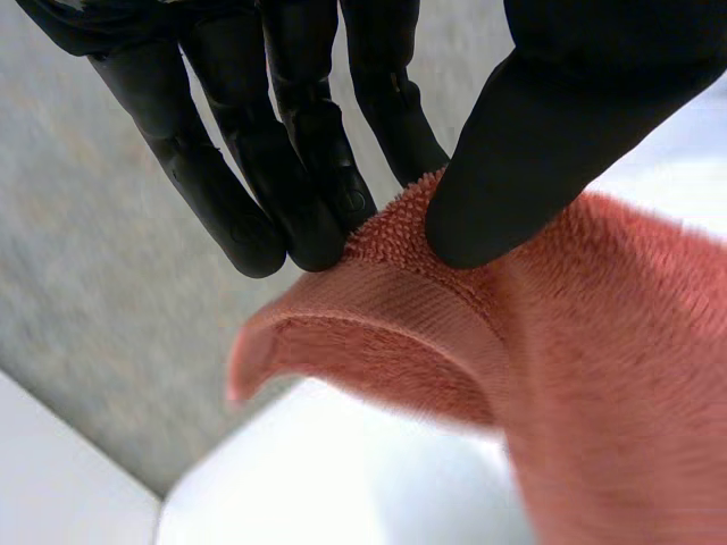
dist the spot at (x=376, y=527) to the spot at (x=35, y=291) in metres? Digits only.
0.511
So how far away from us is the spot at (x=262, y=443) in this picture in metres? Digits only.
0.629
Work out how far the spot at (x=35, y=291) is from the camera's viewpoint. Report lengths in metres. Digits only.
0.571
Measured from the camera, is the spot at (x=174, y=344) farther than the spot at (x=95, y=151)? Reply YES or NO.
YES
how far away is the spot at (x=63, y=275) from the camera in this shot
Report lengths in metres. Digits only.
0.577
Work out how far the spot at (x=294, y=274) is from the camera's viewpoint. Report lengths in metres. Digits only.
0.671
Quick one: depth of the spot at (x=376, y=527) in metres? Digits only.
0.423
